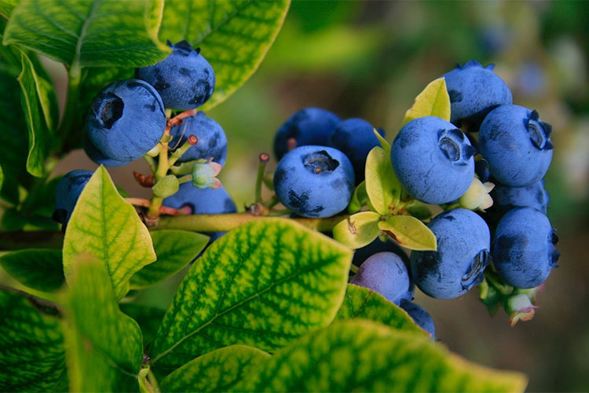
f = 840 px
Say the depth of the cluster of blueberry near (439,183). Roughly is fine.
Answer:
The camera is 15 cm from the cluster of blueberry near (439,183).
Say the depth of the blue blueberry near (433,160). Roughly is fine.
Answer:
The camera is 15 cm from the blue blueberry near (433,160).
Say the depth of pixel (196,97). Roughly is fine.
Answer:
The camera is 16 cm from pixel (196,97).
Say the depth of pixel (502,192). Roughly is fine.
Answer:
The camera is 17 cm from pixel (502,192).
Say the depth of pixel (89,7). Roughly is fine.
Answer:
The camera is 13 cm from pixel (89,7).
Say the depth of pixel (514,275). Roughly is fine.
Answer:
The camera is 16 cm from pixel (514,275).
